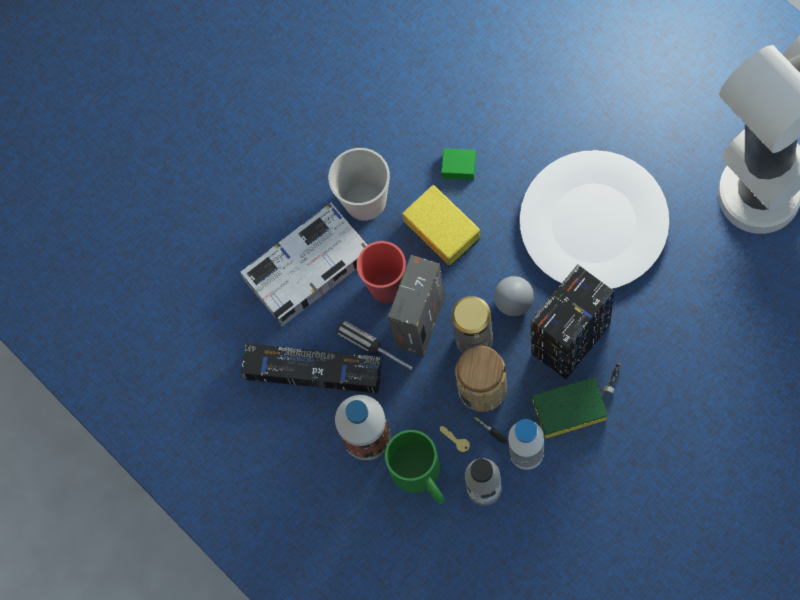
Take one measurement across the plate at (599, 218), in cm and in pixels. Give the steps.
True size ≈ 21.1 cm
Edges: (521, 210), (668, 225)
Apparent size = √((668 − 521)² + (225 − 210)²) = 148 px
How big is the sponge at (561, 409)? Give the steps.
True size ≈ 9.2 cm
Edges: (538, 417), (601, 397)
Apparent size = √((601 − 538)² + (417 − 397)²) = 66 px
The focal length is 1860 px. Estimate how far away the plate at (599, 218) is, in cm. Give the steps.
Depth = focal length × true size ÷ apparent size = 1860 × 21.1 ÷ 148 = 265.2 cm
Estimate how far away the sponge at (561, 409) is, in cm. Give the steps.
Depth = focal length × true size ÷ apparent size = 1860 × 9.2 ÷ 66 = 259.3 cm
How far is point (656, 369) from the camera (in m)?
2.62
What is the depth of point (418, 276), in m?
2.53
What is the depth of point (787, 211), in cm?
264.4
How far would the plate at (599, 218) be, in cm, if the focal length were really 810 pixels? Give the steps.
Depth = focal length × true size ÷ apparent size = 810 × 21.1 ÷ 148 = 115.5 cm
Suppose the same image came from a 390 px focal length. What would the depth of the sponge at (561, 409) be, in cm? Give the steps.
Depth = focal length × true size ÷ apparent size = 390 × 9.2 ÷ 66 = 54.4 cm
